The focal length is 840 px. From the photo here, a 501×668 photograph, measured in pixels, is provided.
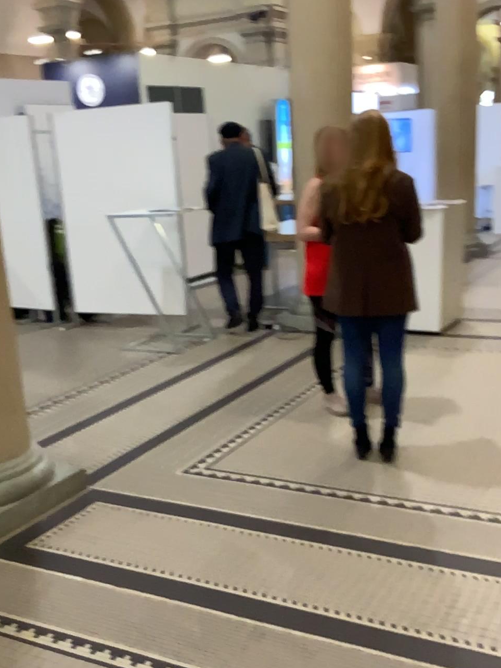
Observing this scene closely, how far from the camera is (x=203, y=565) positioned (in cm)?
318

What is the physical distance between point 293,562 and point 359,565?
0.25 meters

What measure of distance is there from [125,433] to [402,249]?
6.13ft

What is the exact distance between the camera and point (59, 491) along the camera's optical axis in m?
3.86

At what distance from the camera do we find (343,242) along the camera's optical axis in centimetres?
394

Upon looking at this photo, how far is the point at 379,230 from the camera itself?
386 centimetres

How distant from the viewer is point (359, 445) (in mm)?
4258

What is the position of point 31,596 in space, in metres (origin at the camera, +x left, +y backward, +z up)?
(0.80, -3.00, -0.96)

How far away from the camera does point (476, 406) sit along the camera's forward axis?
15.9 ft

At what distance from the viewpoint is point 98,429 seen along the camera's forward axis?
15.6 feet

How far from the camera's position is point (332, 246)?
4.01 meters

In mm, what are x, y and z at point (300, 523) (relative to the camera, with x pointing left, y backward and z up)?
(-215, -3521, -805)

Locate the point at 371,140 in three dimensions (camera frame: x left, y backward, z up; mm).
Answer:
(-543, -3856, 867)

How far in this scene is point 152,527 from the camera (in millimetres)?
3538
